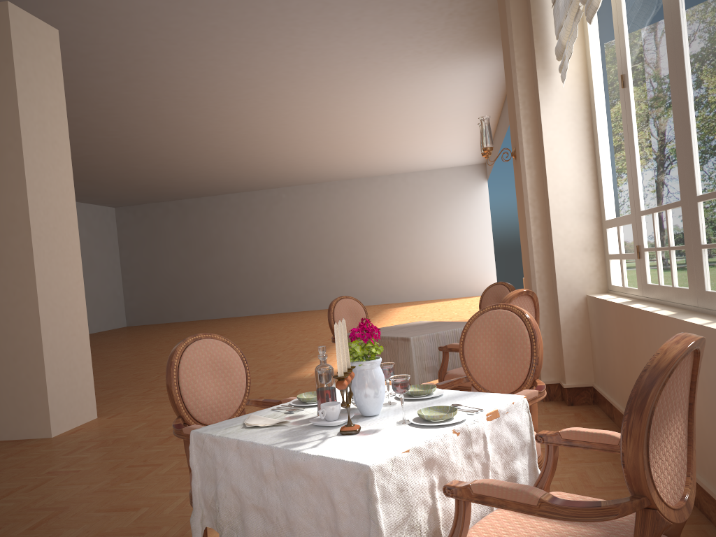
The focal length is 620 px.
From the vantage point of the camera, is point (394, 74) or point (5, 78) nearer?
point (5, 78)

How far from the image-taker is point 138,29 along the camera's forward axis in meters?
6.80

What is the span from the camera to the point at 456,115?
12.3m

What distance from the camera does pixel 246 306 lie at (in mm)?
20122

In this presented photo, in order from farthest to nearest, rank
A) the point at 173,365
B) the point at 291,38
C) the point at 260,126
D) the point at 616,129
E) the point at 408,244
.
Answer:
the point at 408,244 → the point at 260,126 → the point at 291,38 → the point at 616,129 → the point at 173,365

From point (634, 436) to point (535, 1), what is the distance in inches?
159

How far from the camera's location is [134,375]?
8423 mm

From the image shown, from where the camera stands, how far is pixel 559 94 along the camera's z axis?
448 centimetres

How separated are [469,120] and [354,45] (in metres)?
5.45

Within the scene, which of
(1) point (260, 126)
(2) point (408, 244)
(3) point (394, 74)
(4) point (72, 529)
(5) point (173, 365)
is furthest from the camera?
(2) point (408, 244)

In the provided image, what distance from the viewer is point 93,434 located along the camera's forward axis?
16.7 ft

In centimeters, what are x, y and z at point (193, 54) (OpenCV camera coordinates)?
(-205, -275, 772)

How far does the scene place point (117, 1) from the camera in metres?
6.10

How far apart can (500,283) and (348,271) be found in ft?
47.9

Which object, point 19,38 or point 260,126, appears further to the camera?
point 260,126

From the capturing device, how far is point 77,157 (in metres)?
12.8

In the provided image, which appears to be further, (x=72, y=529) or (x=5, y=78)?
(x=5, y=78)

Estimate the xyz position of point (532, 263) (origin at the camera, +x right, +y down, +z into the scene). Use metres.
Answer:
(1.33, -0.09, 4.73)

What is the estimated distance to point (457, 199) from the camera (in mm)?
18974

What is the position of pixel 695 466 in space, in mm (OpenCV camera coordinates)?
(803, 452, 1476)

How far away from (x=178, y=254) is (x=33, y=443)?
1596cm

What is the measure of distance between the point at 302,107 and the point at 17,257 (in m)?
6.39

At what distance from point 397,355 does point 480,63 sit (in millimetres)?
6445
